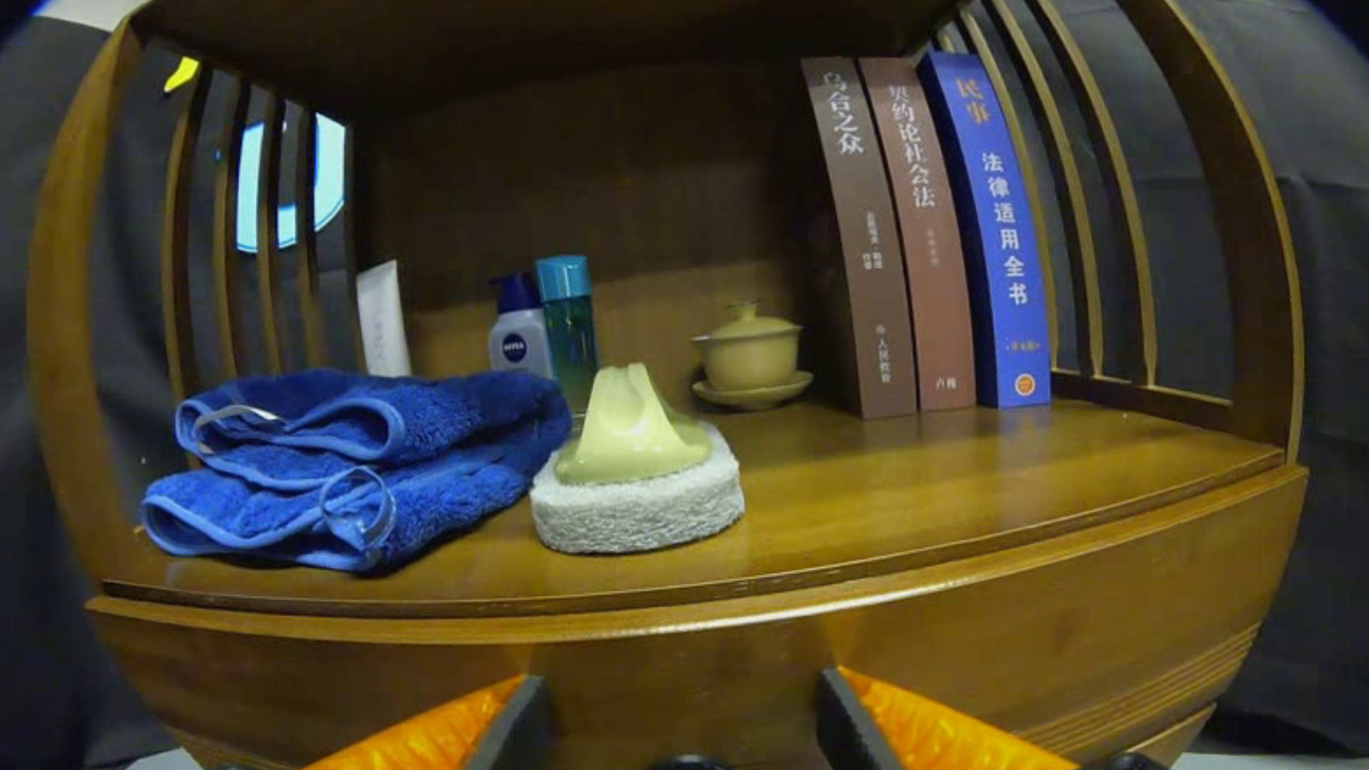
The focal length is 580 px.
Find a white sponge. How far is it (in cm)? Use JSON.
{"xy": [667, 509], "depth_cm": 17.3}
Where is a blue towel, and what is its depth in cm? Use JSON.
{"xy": [364, 465], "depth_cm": 19.8}
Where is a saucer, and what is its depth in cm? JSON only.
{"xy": [746, 400], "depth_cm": 38.3}
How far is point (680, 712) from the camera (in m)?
0.136
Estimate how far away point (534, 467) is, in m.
0.276
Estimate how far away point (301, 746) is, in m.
0.142
